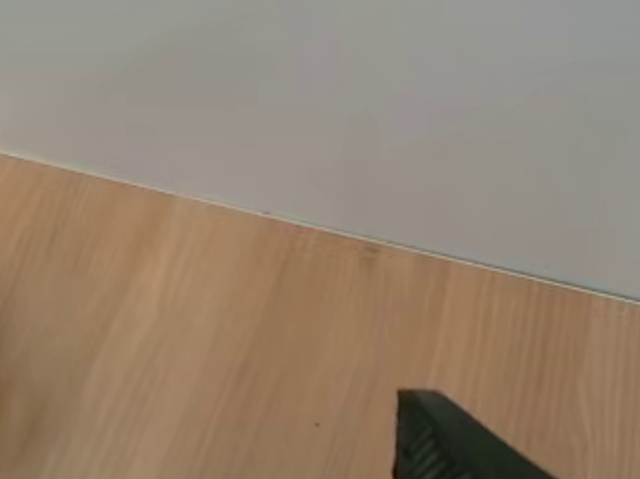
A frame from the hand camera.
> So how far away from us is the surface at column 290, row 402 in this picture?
18.1 in
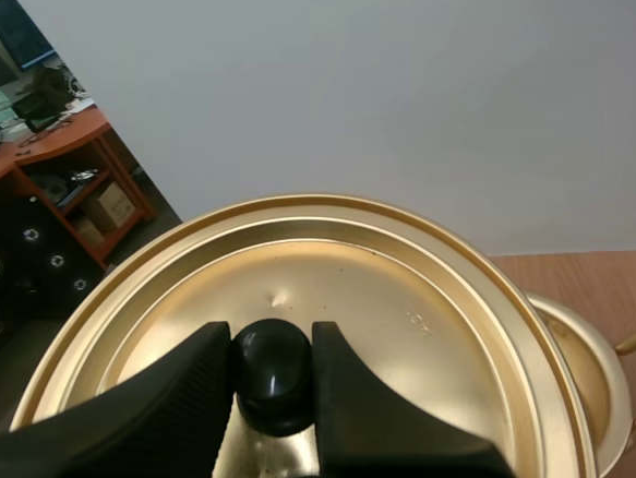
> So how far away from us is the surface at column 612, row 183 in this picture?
14.6 in
